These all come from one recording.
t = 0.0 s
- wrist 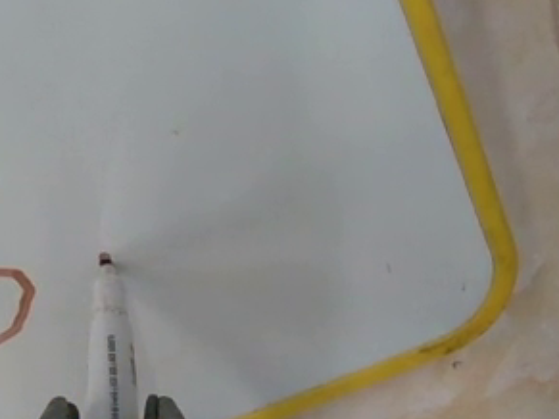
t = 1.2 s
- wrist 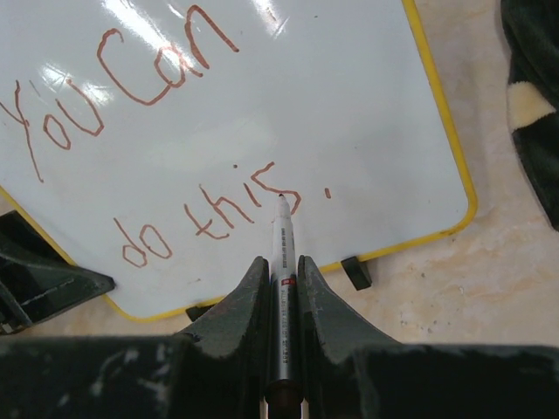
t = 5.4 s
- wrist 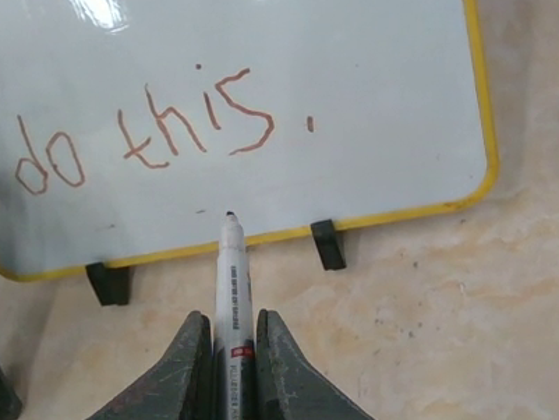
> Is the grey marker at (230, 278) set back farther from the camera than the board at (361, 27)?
no
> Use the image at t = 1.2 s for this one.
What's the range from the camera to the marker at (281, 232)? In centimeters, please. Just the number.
16.7
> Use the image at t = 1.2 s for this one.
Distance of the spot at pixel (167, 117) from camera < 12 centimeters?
no
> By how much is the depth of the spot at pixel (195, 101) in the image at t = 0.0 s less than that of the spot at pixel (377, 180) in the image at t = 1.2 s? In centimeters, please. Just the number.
6.9
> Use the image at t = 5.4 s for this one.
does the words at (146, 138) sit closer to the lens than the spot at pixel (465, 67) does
no
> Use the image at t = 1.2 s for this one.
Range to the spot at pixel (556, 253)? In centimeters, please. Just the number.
26.2
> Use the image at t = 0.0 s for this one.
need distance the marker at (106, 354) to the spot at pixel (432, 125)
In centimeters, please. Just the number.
9.4
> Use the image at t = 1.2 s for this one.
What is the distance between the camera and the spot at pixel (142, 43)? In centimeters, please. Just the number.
24.3
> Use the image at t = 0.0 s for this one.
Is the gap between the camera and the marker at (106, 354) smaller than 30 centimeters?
yes
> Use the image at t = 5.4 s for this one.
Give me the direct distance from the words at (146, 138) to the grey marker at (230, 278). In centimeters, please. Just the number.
21.3
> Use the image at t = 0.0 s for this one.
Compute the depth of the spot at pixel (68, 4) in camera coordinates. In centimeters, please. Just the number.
17.8
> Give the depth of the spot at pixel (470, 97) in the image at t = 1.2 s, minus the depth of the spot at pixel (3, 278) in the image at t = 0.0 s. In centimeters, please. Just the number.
12.7
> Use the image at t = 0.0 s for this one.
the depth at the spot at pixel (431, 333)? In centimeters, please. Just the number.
23.1
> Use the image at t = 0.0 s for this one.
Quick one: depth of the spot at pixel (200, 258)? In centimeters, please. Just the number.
21.1
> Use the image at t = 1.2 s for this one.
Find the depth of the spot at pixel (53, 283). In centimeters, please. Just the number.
35.0
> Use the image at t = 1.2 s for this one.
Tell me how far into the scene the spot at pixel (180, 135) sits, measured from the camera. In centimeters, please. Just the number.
27.1
